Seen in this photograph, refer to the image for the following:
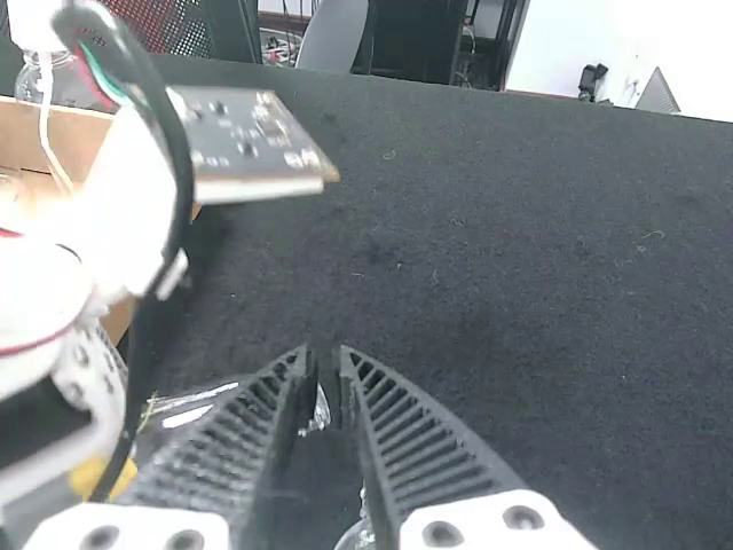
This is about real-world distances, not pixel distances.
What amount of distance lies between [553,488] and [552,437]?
21 mm

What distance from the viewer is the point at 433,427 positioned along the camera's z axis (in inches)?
3.87

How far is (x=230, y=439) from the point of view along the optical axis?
94mm

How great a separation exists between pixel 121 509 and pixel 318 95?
0.34 m

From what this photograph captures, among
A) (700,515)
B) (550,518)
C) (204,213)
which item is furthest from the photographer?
(204,213)

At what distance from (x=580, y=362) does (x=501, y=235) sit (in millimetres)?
84

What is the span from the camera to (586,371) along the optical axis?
24.0cm

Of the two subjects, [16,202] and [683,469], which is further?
[16,202]

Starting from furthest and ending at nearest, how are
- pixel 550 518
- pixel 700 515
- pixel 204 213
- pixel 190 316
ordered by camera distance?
pixel 204 213, pixel 190 316, pixel 700 515, pixel 550 518

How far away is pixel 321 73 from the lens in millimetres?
394

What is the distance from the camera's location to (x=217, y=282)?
0.27 meters

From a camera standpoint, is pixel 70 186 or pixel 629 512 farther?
pixel 70 186

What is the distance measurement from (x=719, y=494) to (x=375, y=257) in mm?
183

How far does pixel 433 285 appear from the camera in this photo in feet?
0.89

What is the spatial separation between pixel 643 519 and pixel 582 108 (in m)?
0.28

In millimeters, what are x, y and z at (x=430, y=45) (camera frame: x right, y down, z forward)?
(158, -503, 1167)

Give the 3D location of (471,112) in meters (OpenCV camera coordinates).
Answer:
(0.079, -0.110, 0.367)

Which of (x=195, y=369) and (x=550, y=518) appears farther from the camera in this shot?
(x=195, y=369)

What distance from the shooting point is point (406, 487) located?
8.6 cm

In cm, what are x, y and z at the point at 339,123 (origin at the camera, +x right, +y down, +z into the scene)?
(-1.4, -10.0, 35.6)

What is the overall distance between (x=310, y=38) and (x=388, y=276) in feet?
1.38

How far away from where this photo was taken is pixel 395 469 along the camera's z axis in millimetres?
90

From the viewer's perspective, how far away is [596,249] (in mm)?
289
